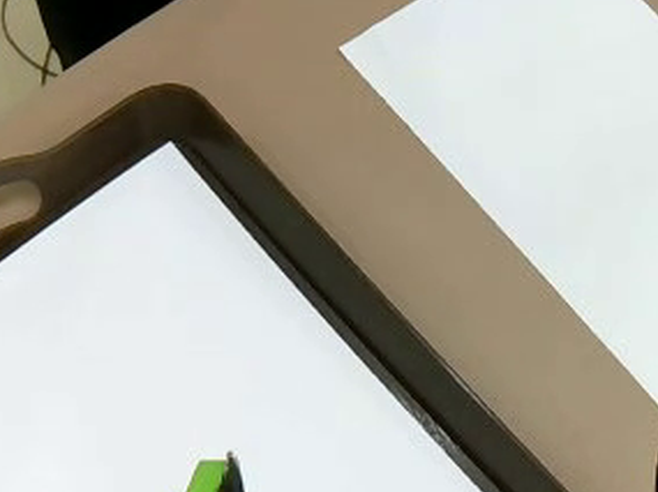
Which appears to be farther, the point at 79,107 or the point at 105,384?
the point at 79,107

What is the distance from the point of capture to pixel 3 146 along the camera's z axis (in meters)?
0.452

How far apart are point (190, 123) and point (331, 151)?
83mm

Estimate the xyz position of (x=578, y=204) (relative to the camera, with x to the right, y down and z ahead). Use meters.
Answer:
(0.150, -0.025, 0.485)

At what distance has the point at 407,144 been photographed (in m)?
0.486

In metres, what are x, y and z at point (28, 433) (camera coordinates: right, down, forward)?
(-0.156, 0.095, 0.404)

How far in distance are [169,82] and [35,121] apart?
8.3 cm

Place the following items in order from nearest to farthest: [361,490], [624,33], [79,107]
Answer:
[361,490]
[79,107]
[624,33]

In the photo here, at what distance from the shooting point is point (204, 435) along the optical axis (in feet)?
1.357

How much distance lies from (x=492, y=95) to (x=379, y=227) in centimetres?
11.8

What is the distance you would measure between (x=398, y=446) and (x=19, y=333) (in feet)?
0.683

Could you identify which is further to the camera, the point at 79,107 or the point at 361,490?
the point at 79,107

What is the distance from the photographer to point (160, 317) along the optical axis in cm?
43.2

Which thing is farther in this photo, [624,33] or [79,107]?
[624,33]

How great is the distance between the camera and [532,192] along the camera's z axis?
0.485m

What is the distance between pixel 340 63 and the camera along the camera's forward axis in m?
0.501

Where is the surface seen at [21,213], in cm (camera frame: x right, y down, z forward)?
(-17.1, -1.8, 44.1)

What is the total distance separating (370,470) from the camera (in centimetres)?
41.6

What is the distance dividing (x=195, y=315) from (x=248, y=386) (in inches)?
1.86

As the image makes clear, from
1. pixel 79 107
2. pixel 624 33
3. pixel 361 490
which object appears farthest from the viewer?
pixel 624 33

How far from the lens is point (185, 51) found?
49.1 centimetres

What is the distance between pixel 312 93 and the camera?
1.611ft

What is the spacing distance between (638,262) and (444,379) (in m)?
0.150
